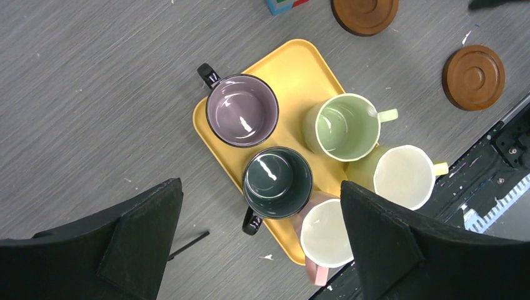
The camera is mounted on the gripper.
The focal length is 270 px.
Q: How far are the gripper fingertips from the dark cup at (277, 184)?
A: Around 10.5 inches, I'd say.
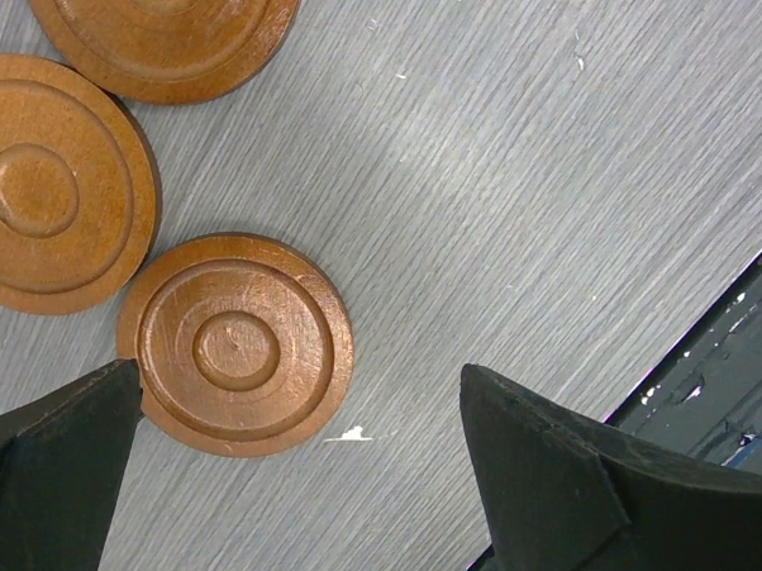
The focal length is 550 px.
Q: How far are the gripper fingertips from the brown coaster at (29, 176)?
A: Around 6.4 inches, I'd say.
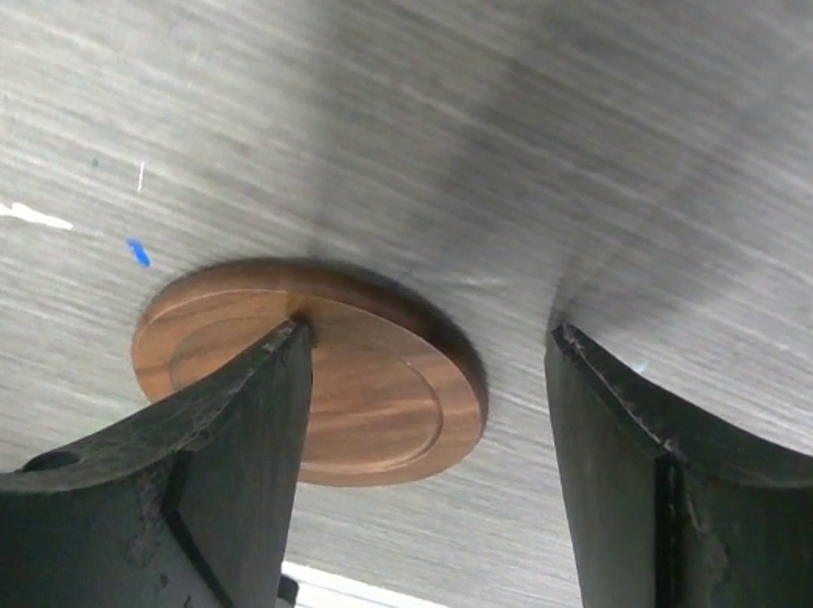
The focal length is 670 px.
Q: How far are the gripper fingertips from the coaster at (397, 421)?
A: Around 1.3 inches, I'd say.
